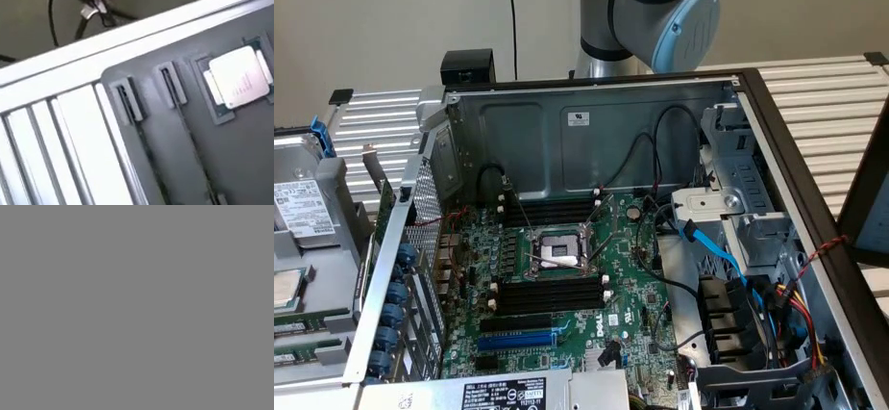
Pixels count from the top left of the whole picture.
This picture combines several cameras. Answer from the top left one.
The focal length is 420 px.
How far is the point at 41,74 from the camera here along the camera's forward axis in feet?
1.192

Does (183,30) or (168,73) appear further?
(183,30)

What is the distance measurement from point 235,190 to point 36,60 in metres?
0.196

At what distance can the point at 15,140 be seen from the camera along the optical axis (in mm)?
363

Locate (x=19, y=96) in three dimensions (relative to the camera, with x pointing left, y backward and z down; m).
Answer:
(0.095, -0.361, -0.006)

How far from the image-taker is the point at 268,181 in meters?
0.330

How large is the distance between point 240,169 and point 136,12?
0.924 m

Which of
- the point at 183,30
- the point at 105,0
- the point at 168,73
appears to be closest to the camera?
the point at 168,73

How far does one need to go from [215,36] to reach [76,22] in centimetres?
93.1

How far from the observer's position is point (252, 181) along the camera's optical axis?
0.331 metres

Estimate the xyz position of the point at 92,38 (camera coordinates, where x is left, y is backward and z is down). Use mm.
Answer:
(36, -352, -54)

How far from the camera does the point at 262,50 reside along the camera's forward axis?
0.320m

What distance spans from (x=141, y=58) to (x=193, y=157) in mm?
91

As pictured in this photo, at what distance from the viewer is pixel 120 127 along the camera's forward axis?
34.6 centimetres

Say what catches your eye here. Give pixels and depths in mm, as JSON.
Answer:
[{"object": "ram", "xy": [198, 151], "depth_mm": 336}, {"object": "processor chip", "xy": [238, 77], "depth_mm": 319}]

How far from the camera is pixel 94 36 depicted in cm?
35.2

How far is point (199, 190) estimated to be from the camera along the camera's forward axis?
13.21 inches

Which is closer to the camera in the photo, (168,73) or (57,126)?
(168,73)
